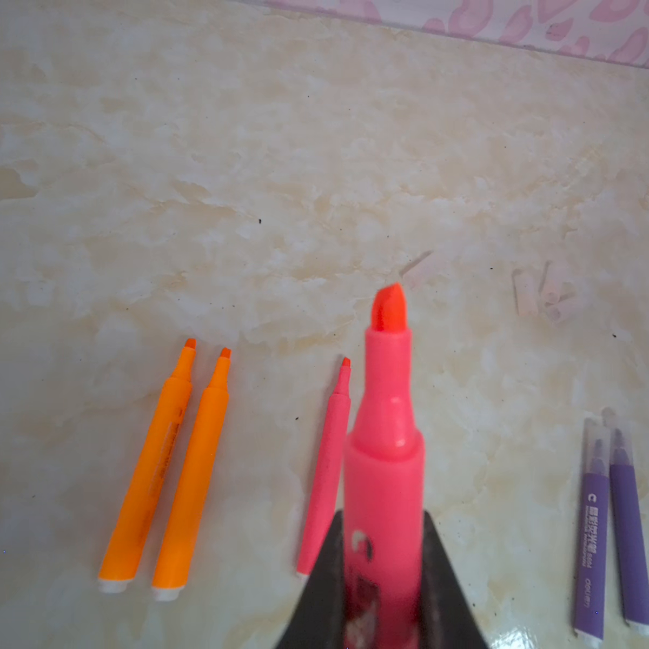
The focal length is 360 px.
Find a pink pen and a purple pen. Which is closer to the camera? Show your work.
Pink pen: pixel (383, 467), depth: about 6.1 cm
Purple pen: pixel (636, 591), depth: about 24.2 cm
Depths: 6.1 < 24.2
Closer: pink pen
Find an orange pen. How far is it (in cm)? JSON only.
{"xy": [124, 553], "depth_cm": 17.6}
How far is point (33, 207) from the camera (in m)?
0.239
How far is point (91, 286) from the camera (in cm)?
23.0
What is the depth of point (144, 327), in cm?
22.9
